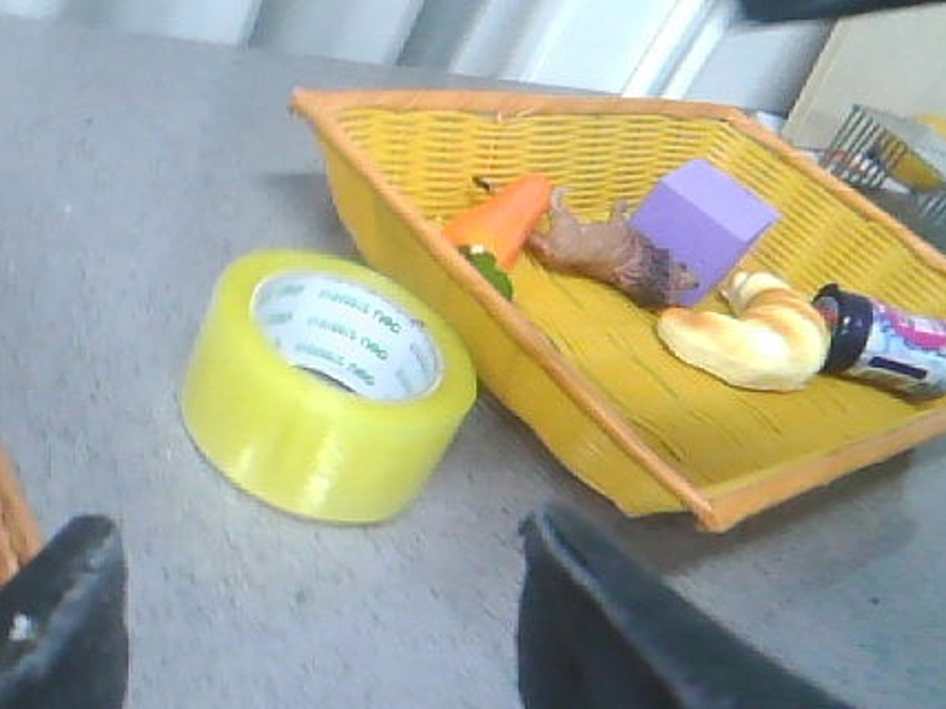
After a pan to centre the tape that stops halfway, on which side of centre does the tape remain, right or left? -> left
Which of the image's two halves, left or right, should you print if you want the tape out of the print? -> right
